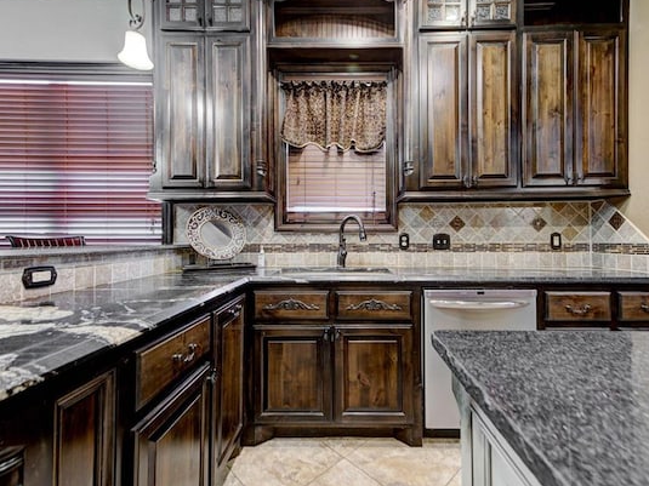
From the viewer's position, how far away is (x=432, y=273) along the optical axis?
2.19 metres

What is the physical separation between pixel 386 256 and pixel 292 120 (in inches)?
49.2

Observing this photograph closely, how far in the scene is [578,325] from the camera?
1901 mm

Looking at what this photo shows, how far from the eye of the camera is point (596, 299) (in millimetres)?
1895

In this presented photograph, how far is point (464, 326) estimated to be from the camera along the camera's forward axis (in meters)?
1.94

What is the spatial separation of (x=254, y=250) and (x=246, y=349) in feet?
2.86

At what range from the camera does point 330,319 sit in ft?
6.64

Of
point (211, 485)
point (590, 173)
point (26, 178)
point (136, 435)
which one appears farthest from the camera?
point (26, 178)

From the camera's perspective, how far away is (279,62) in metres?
2.60

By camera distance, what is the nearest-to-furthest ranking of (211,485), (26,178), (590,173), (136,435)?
(136,435)
(211,485)
(590,173)
(26,178)

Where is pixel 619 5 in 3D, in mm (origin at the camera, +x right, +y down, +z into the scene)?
(1967, -1585, 2221)

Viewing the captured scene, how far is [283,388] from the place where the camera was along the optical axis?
201 centimetres

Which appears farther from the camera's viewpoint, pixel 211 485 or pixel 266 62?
pixel 266 62

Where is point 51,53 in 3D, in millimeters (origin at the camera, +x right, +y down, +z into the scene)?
(-1968, -1371, 2601)

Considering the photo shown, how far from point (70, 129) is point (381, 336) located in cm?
265

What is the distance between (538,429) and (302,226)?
232cm

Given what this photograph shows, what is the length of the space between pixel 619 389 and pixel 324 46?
2428 millimetres

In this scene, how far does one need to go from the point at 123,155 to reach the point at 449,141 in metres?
2.34

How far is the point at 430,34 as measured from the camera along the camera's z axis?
225 cm

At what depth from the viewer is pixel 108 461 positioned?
85cm

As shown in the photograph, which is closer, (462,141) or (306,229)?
(462,141)

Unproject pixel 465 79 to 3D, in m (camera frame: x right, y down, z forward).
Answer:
(0.93, -1.08, 2.23)
